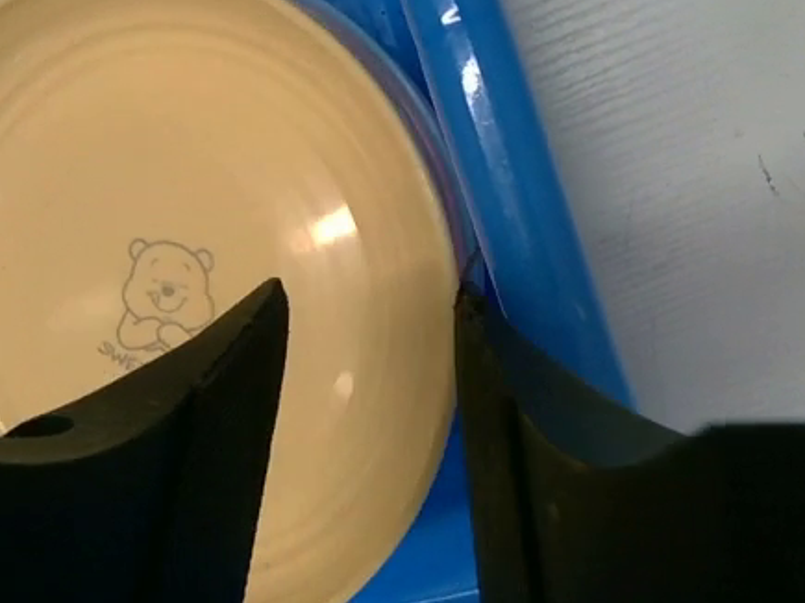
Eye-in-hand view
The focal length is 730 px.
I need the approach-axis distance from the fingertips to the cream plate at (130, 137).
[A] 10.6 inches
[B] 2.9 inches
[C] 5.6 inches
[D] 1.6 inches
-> [B]
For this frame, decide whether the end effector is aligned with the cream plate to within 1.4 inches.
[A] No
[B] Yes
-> [A]
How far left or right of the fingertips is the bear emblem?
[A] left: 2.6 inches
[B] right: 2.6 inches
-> [A]
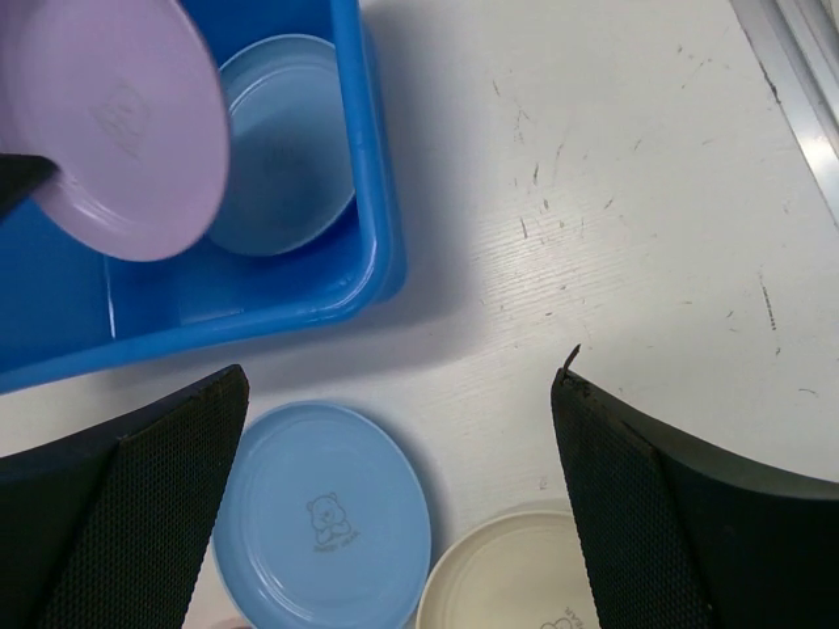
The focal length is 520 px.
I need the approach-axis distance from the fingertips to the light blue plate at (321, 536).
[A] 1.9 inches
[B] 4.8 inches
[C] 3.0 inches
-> [A]
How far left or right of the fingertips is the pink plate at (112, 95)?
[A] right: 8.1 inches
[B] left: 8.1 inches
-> [B]
